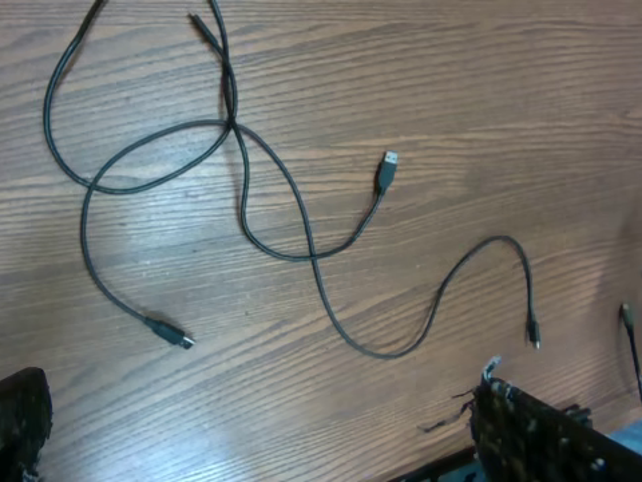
Operator: whats the distance gripper tips -> the small plug @ column 163, row 328
Robot: Something like 307mm.
